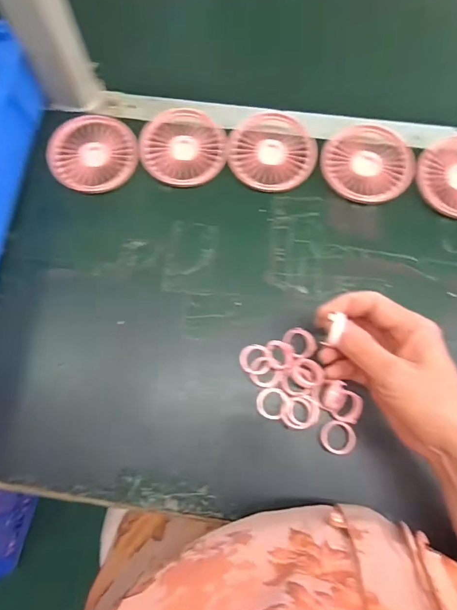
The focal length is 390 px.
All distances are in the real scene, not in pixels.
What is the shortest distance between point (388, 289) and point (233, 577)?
283mm

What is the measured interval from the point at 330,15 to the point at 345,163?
0.63 meters

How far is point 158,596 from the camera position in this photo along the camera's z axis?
0.22 metres

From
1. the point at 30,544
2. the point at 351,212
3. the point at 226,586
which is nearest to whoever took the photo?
the point at 226,586

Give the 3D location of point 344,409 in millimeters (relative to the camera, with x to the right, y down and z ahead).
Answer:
(105, 94, 351)

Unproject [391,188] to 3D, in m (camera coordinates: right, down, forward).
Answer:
(0.168, -0.121, 0.400)

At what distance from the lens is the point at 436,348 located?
27.7 cm

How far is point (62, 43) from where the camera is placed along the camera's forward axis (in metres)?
0.38

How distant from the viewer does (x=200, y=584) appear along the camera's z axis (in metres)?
0.22

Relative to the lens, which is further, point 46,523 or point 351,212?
point 46,523

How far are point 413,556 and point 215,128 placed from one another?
408 millimetres

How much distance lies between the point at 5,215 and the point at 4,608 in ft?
2.97

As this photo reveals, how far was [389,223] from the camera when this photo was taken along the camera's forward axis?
403 mm

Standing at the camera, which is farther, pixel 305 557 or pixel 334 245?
pixel 334 245

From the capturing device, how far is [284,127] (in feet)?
1.38

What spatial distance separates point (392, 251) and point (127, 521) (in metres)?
0.41

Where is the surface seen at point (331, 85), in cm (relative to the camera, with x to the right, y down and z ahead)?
(23.9, -51.1, 90.0)

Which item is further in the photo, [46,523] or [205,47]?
[46,523]

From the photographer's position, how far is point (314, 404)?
35.2cm

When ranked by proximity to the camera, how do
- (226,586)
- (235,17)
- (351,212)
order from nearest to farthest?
(226,586) → (351,212) → (235,17)

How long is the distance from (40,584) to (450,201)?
1.12 m

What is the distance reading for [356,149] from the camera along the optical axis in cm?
41.4

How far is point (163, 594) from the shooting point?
22.0cm
